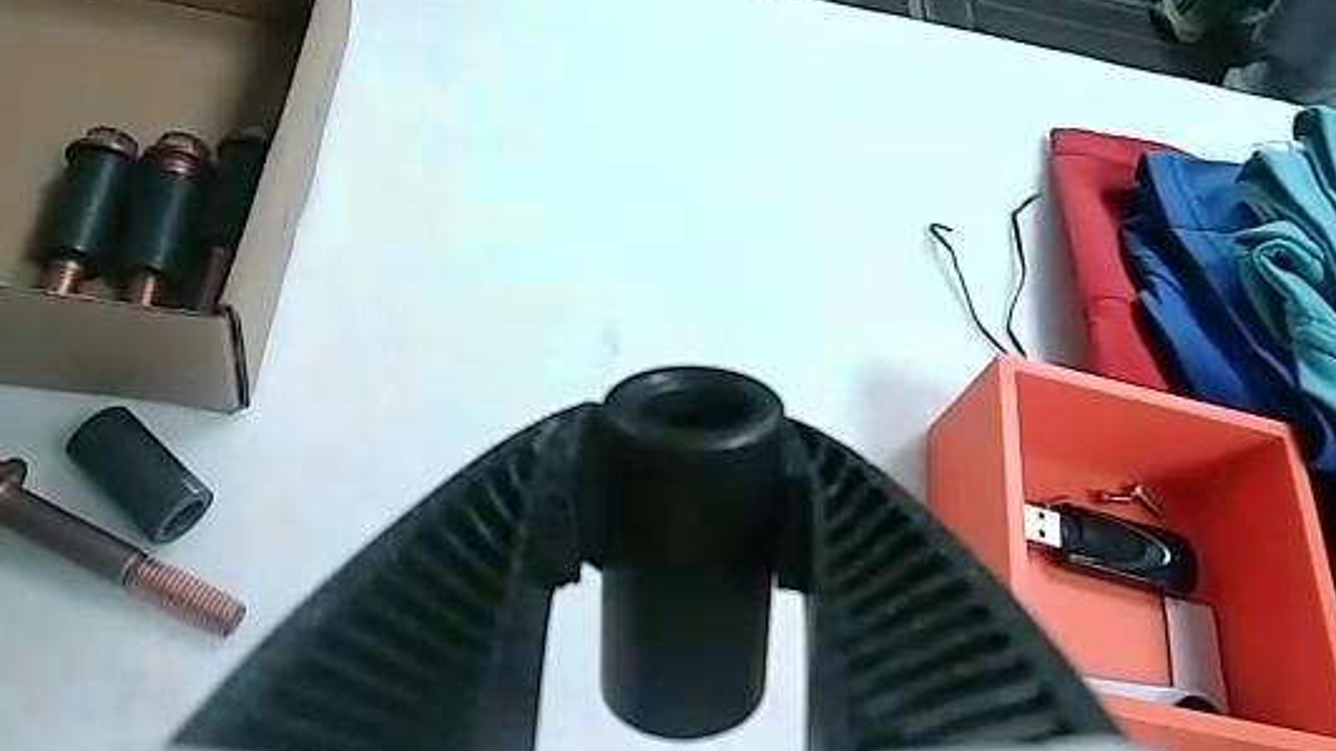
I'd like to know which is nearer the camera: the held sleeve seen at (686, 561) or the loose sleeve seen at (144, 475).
held sleeve

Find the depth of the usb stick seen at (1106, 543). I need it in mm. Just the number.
349

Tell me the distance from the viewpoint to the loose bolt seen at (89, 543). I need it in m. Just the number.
0.274

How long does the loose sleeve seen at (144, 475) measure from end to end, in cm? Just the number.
3.7

